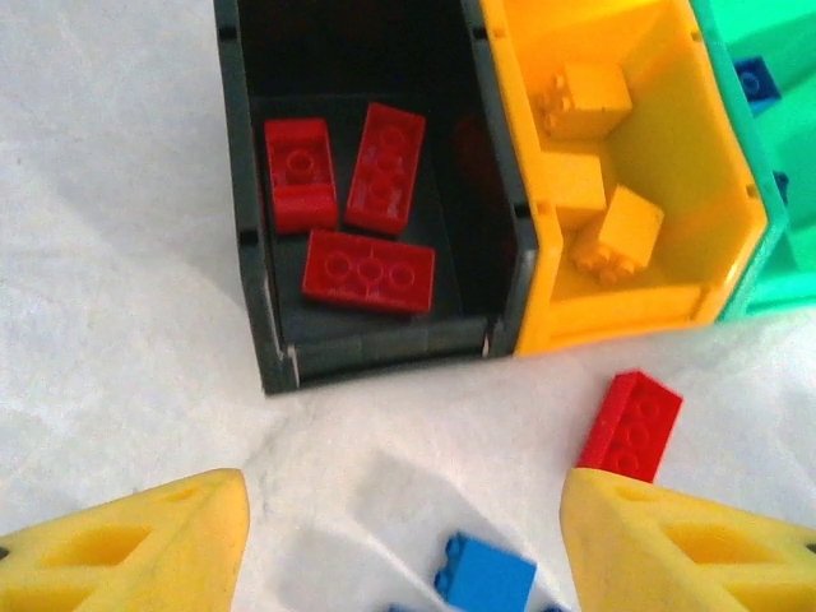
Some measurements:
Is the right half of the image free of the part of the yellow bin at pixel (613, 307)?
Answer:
no
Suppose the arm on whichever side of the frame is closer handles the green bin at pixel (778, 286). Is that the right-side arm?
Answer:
yes
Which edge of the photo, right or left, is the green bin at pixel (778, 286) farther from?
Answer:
left
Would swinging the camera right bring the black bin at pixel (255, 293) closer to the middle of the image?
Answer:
no
